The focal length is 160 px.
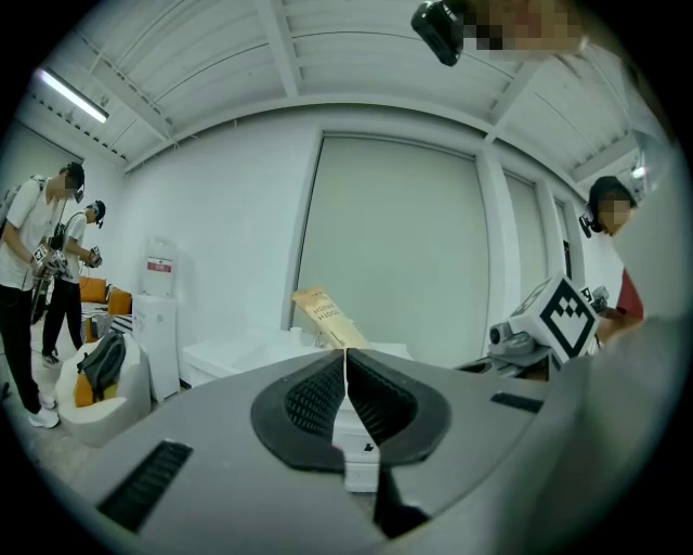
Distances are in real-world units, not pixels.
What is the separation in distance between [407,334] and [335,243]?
0.81 meters

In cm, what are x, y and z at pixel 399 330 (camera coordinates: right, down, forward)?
(35.7, 37.3, 104.1)

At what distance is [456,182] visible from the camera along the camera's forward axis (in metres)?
1.18

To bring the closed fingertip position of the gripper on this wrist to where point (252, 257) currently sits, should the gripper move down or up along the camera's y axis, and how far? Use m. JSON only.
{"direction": "up", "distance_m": 0.167}

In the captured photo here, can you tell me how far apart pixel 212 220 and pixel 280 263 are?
2.368 feet

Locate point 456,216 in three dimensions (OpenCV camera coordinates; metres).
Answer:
(0.894, -0.476, 1.136)

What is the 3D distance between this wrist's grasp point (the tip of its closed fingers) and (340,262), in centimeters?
101.0

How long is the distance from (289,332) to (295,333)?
0.09 meters

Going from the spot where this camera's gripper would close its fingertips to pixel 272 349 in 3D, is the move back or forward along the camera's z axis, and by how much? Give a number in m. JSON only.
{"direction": "forward", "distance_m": 0.674}

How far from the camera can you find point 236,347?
2.160 feet

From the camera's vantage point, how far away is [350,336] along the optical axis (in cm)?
20.0

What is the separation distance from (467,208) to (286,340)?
66.34 inches

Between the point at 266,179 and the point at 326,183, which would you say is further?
the point at 326,183

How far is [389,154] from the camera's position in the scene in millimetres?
1225

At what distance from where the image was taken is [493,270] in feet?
3.38

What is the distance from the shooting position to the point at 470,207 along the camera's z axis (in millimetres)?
1144

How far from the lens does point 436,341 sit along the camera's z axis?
3.354 ft

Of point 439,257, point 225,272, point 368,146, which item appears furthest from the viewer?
point 368,146

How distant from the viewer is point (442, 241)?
3.647 feet

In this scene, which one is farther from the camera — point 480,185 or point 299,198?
point 480,185

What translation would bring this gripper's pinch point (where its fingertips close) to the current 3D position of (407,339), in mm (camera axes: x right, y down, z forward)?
(412, 390, 922)

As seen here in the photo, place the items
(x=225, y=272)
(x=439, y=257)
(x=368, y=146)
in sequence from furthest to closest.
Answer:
(x=368, y=146)
(x=439, y=257)
(x=225, y=272)

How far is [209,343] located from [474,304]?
5.496ft

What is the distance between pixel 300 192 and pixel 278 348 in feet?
3.23

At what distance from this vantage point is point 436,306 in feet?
3.46

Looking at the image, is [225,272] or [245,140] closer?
[225,272]

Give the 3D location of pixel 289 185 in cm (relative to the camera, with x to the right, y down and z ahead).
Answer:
(-39.5, -62.5, 102.9)
